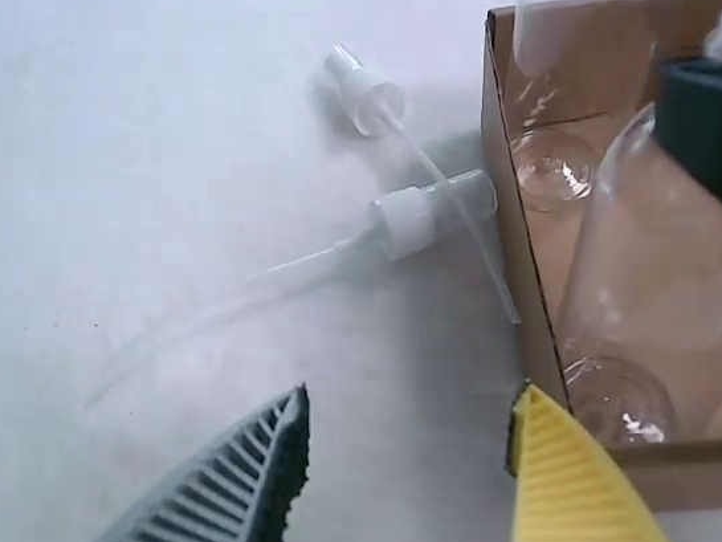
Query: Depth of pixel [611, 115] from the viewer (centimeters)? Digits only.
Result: 18.6
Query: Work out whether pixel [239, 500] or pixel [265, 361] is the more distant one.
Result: pixel [265, 361]
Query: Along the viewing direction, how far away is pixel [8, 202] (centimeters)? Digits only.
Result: 20.0
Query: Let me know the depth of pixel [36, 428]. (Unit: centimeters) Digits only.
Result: 16.5
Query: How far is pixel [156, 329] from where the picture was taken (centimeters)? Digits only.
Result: 17.6
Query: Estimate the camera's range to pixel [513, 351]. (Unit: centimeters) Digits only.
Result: 16.7
